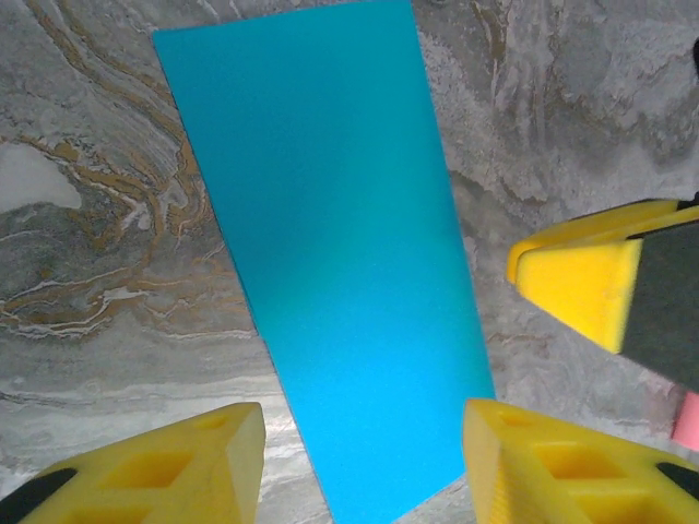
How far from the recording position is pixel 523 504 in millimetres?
61

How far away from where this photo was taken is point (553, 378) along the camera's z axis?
0.808 feet

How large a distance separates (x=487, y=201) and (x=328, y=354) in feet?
0.356

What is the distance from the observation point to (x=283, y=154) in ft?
0.474

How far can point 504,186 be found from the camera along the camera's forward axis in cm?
21.3

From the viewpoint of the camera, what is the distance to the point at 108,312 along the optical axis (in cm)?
12.2

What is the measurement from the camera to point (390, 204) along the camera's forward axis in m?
0.170

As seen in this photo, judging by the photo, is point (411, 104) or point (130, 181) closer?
point (130, 181)

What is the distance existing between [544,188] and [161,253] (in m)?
0.195

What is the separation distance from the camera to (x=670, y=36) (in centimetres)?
30.4

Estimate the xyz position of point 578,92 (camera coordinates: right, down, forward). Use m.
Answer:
(0.129, -0.099, 0.245)

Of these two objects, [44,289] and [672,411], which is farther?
[672,411]

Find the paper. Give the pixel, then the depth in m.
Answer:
(328, 251), 0.157 m

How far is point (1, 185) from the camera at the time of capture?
0.107 m

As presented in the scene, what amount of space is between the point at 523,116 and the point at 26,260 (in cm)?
21.7

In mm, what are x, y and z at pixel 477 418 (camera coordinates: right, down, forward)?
(24, 30, 82)

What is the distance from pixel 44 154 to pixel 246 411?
88 millimetres

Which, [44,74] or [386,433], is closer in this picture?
[44,74]
